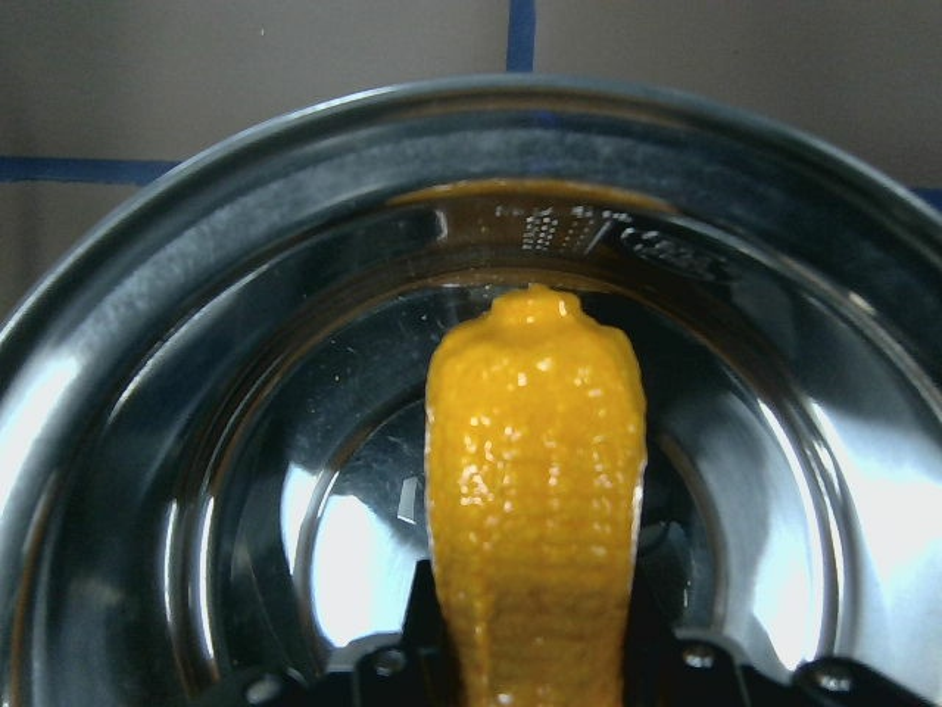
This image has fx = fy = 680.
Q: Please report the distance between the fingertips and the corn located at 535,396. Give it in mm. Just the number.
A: 59
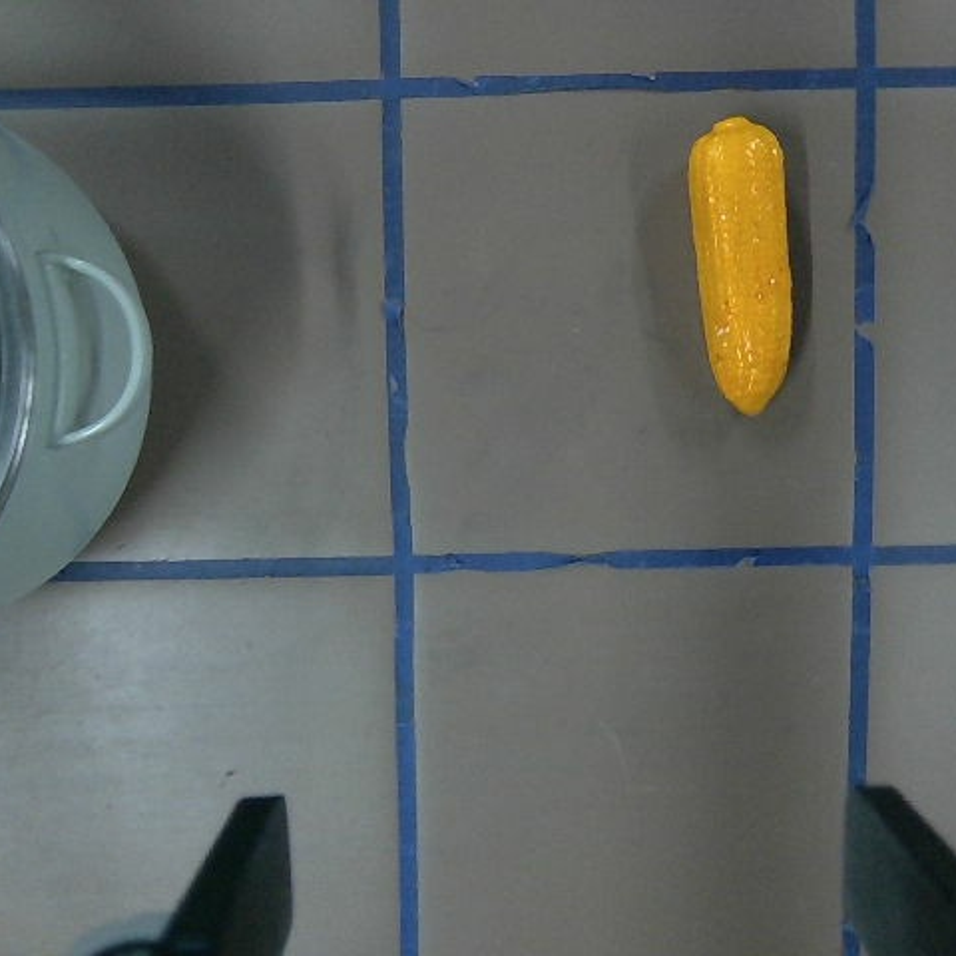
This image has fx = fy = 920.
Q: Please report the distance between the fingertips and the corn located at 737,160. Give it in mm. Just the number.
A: 348
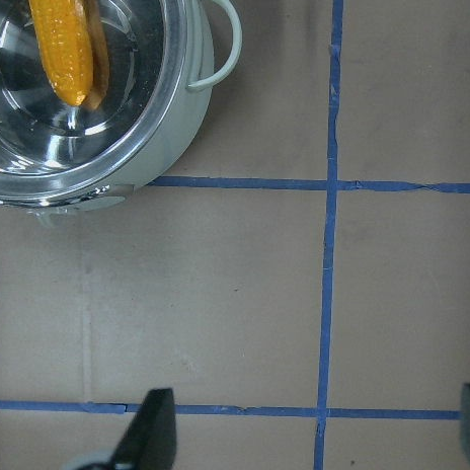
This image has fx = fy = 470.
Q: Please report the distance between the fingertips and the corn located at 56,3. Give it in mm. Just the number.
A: 359
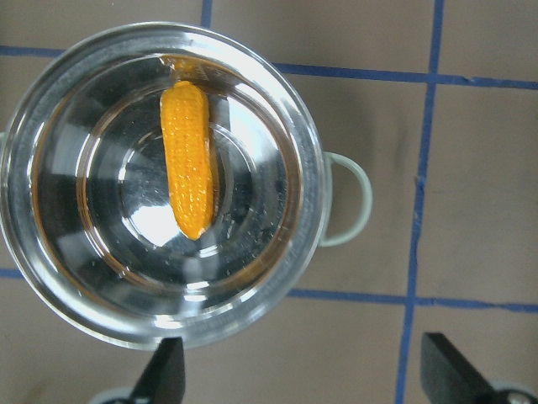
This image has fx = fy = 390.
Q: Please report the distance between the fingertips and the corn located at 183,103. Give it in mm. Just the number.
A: 232
